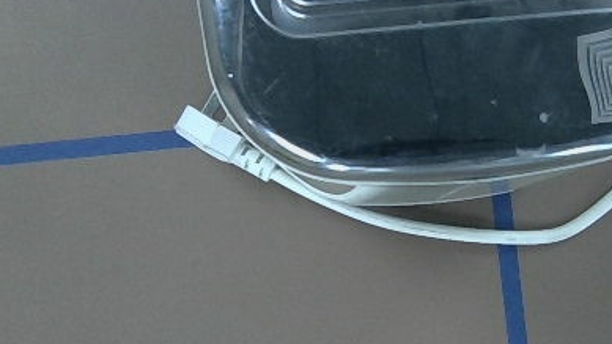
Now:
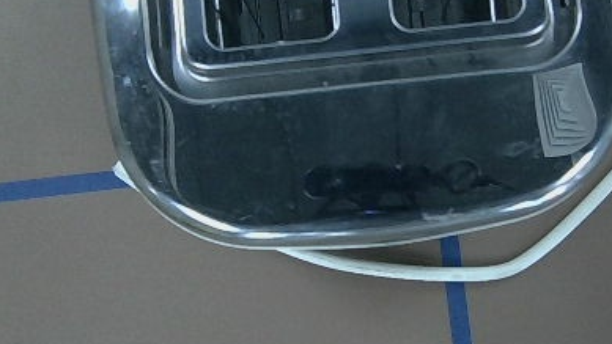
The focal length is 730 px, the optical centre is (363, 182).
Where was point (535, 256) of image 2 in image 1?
[589, 220]
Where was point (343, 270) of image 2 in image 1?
[398, 231]
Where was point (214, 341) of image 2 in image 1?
[270, 299]
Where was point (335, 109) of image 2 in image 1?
[432, 45]
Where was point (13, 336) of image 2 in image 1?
[72, 291]
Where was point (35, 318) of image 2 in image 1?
[94, 273]
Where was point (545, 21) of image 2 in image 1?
out of view
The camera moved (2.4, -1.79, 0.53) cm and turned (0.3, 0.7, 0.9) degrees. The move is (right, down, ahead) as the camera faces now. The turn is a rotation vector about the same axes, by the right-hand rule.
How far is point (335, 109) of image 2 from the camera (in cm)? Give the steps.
Same point in image 1: (432, 45)
Lens distortion: small
Corrected for the turn = (432, 45) rotated by (-0.3, -0.7, -0.9) degrees = (421, 48)
Parallax in x = 421 − 335 = 86 px
Pixels from centre = 421 − 363 = 58 px
Depth = (focal length × move right − pixels from centre × move ahead) / parallax = (730 × 2.4 − 58 × 0.53) / 86 = (1752 − 30.74) / 86 = 1721.26 / 86 = 20.0 cm
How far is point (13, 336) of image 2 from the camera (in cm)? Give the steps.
Same point in image 1: (72, 291)
Lens distortion: small
Corrected for the turn = (72, 291) rotated by (-0.3, -0.7, -0.9) degrees = (63, 300)
Parallax in x = 63 − 13 = 50 px
Pixels from centre = 63 − 363 = -300 px
Depth = (focal length × move right − pixels from centre × move ahead) / parallax = (730 × 2.4 − (-300) × 0.53) / 50 = (1752 − (-159)) / 50 = 1911 / 50 = 38.2 cm
